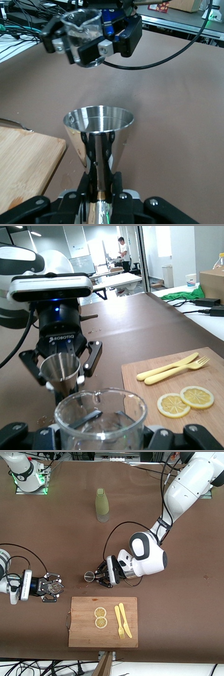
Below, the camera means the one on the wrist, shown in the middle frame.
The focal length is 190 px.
To grasp the jigger @ [60, 369], what opening width is needed? Round it. 0.05 meters
Quick one: depth of the jigger @ [60, 369]? Round it. 0.25 meters
